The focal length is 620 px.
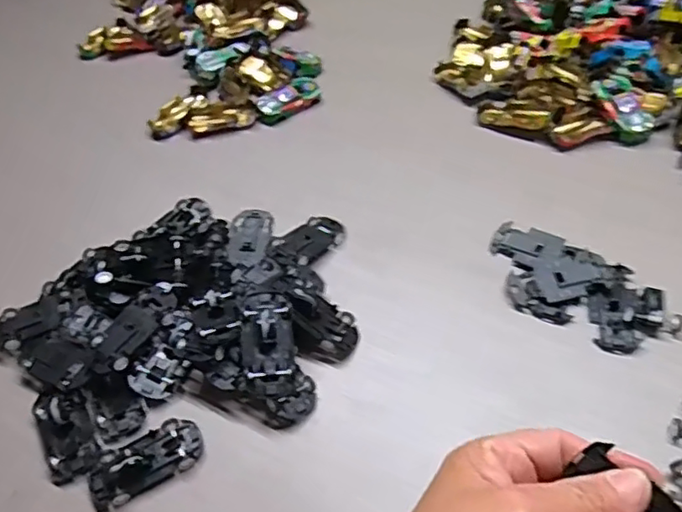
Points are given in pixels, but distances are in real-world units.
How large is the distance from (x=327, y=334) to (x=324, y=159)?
214 mm

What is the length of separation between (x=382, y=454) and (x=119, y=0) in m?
0.662

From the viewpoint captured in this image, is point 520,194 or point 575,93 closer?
point 520,194

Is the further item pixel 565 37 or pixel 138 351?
pixel 565 37

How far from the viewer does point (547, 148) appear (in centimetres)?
51.2

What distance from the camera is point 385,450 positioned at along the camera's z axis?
348 millimetres

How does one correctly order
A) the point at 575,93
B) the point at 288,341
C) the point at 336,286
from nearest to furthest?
the point at 288,341
the point at 336,286
the point at 575,93

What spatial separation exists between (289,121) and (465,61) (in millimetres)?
179

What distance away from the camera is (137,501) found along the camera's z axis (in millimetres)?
333

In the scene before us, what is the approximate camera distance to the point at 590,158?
49.6cm

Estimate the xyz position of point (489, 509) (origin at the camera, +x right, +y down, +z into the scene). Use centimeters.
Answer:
(5.6, 9.5, 23.1)

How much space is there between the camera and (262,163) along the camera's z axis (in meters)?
0.555

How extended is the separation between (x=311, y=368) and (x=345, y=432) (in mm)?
47

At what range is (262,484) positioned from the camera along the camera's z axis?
33.2 cm

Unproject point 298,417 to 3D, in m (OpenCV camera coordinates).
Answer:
(-0.025, 0.095, 0.359)

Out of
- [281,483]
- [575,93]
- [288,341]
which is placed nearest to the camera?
[281,483]

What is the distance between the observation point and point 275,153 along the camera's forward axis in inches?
22.03

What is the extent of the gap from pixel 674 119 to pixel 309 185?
0.301 m

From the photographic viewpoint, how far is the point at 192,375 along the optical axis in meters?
0.392

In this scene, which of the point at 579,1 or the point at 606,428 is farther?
the point at 579,1

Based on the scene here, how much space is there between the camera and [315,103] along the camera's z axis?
58.3cm

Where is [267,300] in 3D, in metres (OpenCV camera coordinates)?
(-0.045, 0.028, 0.374)

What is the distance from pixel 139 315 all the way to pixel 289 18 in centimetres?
42.2
